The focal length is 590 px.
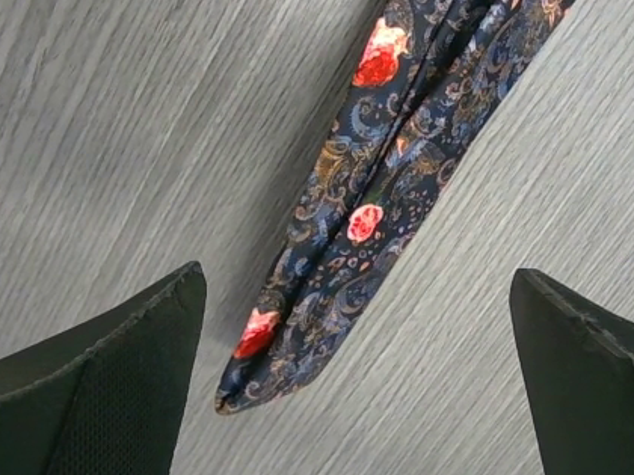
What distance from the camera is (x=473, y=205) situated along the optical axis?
200 mm

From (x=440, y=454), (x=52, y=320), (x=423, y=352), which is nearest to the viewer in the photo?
(x=52, y=320)

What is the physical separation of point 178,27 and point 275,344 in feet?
0.316

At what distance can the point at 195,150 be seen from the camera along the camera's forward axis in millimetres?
180

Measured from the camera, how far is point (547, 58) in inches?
7.08

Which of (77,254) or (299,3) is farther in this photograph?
(77,254)

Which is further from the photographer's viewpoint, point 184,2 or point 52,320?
point 52,320

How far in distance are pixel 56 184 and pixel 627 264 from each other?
20.2cm

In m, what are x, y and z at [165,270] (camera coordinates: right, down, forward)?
(-0.048, 0.010, 0.196)

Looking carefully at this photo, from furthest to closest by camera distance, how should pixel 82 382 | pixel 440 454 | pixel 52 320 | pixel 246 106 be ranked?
pixel 440 454, pixel 52 320, pixel 246 106, pixel 82 382

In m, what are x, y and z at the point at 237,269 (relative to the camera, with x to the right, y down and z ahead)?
(-0.026, 0.010, 0.199)

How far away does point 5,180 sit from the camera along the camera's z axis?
0.177 m

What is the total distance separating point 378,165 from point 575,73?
0.076 m

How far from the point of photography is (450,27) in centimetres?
16.0

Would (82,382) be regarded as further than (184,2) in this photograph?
No

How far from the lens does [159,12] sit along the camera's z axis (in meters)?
0.161

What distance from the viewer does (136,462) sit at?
108 millimetres

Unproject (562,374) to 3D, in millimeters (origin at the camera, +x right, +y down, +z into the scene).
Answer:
(46, 26, 108)

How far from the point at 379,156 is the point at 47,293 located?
0.112 m

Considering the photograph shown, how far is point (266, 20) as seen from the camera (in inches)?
6.51

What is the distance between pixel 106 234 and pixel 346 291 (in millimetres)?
75

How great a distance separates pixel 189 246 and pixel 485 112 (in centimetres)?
10.1

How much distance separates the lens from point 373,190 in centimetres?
16.8
